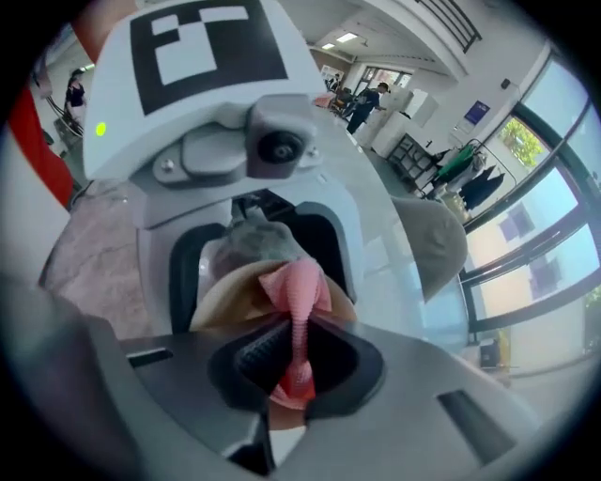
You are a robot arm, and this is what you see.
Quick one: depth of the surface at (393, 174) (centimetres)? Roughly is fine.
247cm
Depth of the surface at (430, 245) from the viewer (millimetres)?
387mm
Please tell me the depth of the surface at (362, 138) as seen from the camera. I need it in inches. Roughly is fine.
105in
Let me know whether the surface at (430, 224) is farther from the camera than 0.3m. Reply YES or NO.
YES
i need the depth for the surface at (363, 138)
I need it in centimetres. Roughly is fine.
268cm
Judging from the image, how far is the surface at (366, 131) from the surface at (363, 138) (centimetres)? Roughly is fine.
18cm
